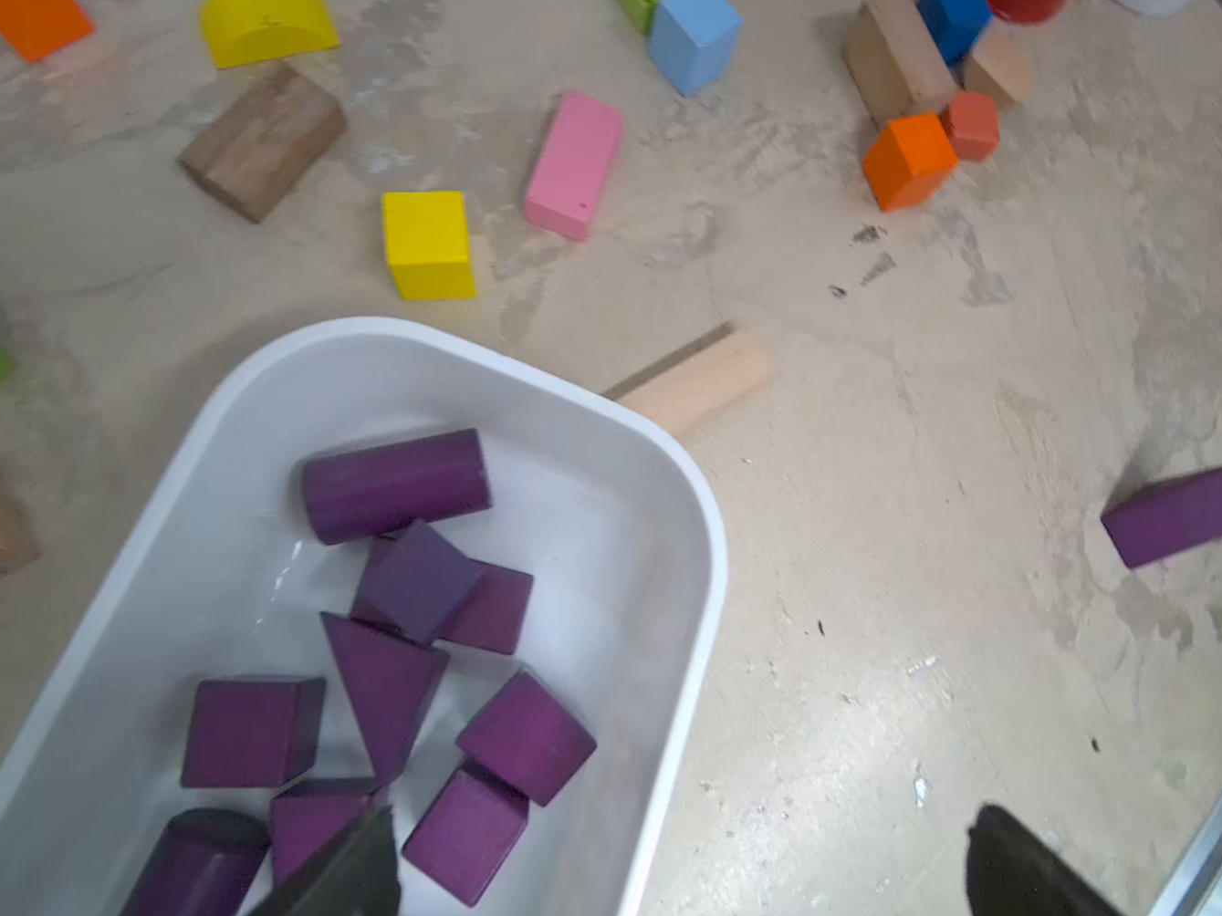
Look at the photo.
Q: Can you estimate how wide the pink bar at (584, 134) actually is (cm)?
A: Around 2.9 centimetres, I'd say.
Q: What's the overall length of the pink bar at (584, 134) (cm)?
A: Somewhere around 6.1 centimetres.
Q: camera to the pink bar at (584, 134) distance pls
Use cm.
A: That's 27.4 centimetres.
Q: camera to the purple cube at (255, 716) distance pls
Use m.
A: 0.191 metres, roughly.
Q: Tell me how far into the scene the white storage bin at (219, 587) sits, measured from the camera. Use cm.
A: Close to 19.4 centimetres.
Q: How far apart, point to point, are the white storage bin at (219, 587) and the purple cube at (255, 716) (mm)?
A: I get 40 millimetres.
